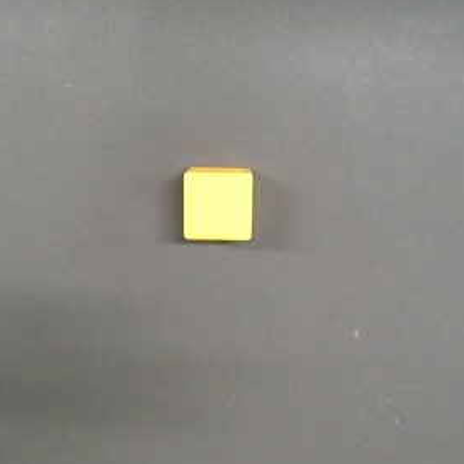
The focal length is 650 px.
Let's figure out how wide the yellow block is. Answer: 50 mm
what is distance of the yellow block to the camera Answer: 472 mm
